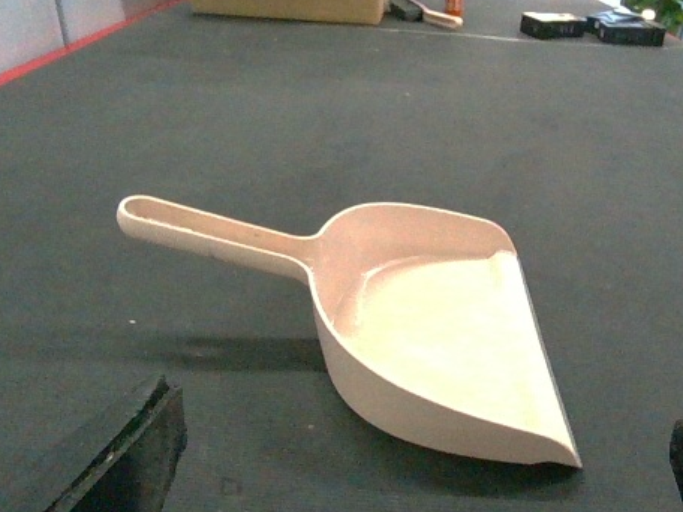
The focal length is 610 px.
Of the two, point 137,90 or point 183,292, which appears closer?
point 183,292

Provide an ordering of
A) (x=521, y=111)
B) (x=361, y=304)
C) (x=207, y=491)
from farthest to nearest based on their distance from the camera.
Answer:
(x=521, y=111) → (x=361, y=304) → (x=207, y=491)

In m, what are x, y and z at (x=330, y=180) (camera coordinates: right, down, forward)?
(-0.011, -0.085, 0.673)

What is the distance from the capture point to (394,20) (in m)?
1.516

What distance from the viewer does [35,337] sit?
0.430 m

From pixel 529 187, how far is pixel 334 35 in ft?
2.663

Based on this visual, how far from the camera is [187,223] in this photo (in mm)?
401

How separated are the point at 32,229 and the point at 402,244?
13.12 inches

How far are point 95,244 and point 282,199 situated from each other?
182 millimetres

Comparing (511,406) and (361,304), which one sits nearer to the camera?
(511,406)

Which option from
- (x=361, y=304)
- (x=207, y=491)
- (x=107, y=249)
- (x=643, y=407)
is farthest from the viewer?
(x=107, y=249)

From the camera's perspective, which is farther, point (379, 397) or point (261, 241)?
point (261, 241)

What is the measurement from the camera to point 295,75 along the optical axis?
1.034 m

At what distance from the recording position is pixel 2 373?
400 mm

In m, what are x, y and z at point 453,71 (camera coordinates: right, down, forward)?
(0.206, -0.342, 1.091)

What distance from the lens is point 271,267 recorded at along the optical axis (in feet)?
1.266

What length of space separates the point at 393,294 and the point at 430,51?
0.885 m

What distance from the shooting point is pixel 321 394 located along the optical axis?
1.256 feet

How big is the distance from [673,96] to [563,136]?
338 mm

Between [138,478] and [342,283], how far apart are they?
1.217 feet

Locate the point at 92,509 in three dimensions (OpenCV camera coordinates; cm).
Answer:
(-3.1, 3.2, 7.8)

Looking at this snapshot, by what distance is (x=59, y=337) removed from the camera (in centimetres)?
42.9

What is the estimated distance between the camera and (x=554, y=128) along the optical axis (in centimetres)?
83.8
